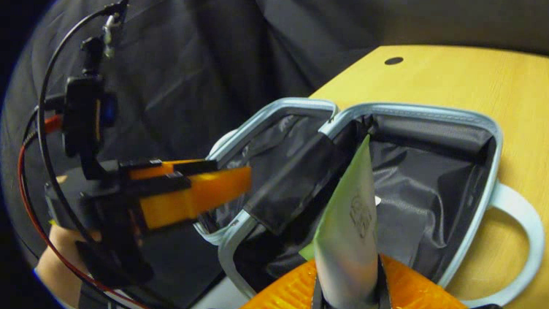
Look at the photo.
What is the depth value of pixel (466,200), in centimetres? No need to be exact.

17 cm from the camera.

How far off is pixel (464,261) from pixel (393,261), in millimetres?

About 134 mm apart.

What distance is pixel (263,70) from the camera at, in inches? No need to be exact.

34 in.

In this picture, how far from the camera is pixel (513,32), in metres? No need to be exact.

0.25 m from the camera.

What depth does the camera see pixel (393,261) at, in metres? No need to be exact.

The depth is 0.11 m.

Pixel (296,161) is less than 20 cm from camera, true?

No.

